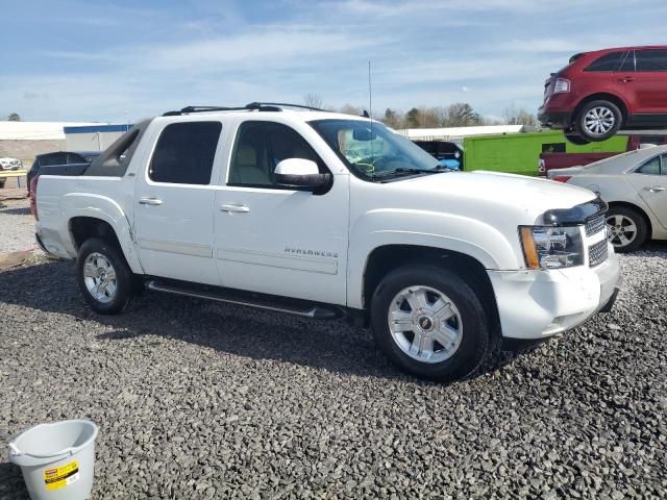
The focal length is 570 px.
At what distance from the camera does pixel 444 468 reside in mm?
2973

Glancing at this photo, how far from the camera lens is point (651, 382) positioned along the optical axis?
12.6ft

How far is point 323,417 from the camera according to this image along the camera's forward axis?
3553mm

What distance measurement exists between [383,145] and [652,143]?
8821 millimetres

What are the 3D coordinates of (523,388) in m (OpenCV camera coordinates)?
(1.28, 0.93, 3.87)

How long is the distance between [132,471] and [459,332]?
84.4 inches

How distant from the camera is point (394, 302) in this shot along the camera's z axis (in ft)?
13.1

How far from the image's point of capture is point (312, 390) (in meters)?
3.93

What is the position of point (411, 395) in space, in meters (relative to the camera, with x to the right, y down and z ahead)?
(0.51, 0.96, 3.80)

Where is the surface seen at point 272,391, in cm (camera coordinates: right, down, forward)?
(-42, 97, 394)

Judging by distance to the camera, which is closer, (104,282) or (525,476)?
(525,476)

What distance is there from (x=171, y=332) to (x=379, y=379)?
214 centimetres

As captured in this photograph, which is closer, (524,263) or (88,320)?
(524,263)

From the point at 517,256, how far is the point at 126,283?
12.1 feet

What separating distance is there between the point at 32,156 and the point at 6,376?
199ft

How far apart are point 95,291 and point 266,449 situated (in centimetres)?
331

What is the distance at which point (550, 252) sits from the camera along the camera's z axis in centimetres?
358

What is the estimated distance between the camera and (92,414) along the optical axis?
368cm

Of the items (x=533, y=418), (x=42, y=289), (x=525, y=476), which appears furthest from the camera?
(x=42, y=289)

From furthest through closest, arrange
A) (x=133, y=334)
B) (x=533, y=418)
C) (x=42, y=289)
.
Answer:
(x=42, y=289), (x=133, y=334), (x=533, y=418)

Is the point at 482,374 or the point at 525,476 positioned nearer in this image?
the point at 525,476

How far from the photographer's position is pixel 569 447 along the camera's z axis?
3.12 m

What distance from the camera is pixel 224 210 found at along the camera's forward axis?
15.2ft
